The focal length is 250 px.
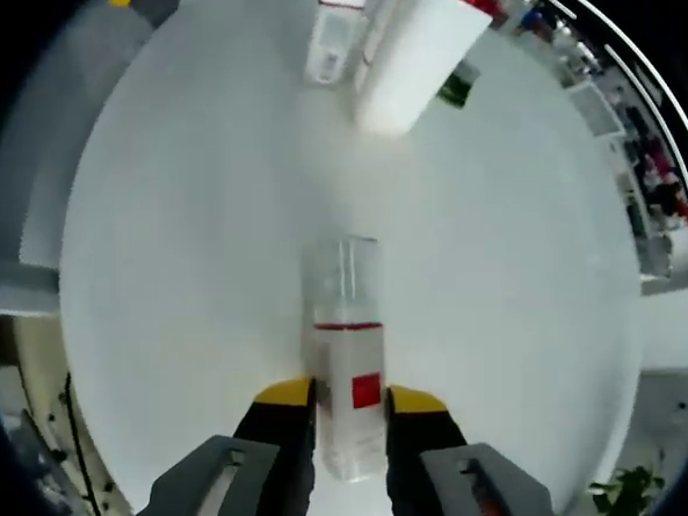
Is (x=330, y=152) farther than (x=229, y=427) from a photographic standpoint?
Yes

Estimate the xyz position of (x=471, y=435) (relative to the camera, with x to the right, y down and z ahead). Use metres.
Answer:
(0.094, 0.130, 0.128)

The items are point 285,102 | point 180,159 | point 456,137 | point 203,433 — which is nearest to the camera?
point 203,433

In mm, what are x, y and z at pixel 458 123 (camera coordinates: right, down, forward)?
(107, -129, 190)

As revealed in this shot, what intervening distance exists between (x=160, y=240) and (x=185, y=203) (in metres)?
0.027

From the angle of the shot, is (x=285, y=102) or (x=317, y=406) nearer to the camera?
(x=317, y=406)

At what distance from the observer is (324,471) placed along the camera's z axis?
104 millimetres

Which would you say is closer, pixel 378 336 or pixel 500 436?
pixel 378 336

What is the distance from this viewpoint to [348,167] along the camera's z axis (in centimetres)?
15.1

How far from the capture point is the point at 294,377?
117 mm

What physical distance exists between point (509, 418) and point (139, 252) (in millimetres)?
297

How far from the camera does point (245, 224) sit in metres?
0.130

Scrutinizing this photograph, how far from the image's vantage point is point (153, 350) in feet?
0.335

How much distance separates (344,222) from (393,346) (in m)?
0.077

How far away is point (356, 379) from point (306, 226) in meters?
0.085

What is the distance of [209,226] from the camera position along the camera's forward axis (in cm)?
12.5

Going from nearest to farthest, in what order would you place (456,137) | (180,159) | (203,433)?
(203,433), (180,159), (456,137)

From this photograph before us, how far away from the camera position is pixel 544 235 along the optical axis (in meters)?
0.187

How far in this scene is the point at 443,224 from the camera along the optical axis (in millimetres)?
157

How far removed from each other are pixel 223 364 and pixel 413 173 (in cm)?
16.9

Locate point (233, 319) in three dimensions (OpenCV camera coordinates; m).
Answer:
(-0.058, 0.032, 0.118)

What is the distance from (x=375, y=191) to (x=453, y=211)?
0.194 ft

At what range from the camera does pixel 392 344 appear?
5.19 inches
